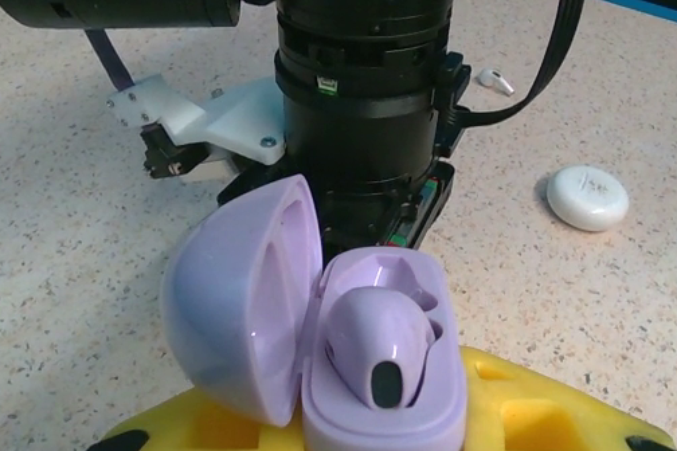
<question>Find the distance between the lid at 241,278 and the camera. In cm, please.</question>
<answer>Around 5.8cm.</answer>
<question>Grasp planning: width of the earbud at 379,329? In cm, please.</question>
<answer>It measures about 1.2cm.</answer>
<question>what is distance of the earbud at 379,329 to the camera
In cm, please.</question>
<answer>It's 5.9cm away.</answer>
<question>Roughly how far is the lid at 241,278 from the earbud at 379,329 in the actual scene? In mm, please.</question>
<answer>Straight line: 16mm.</answer>
